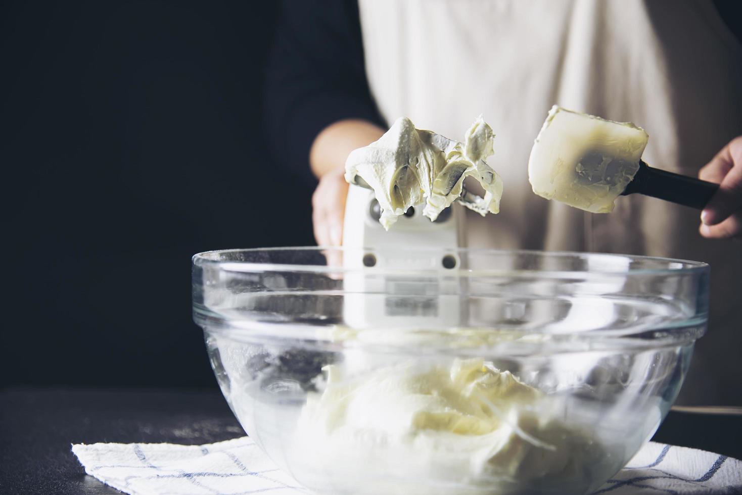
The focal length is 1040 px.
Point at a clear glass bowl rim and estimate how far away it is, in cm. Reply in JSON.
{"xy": [466, 272], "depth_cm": 50.3}
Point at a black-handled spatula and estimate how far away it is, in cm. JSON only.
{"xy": [670, 187], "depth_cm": 53.6}
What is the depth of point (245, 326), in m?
0.461
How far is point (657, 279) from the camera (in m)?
0.457
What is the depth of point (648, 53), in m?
0.739
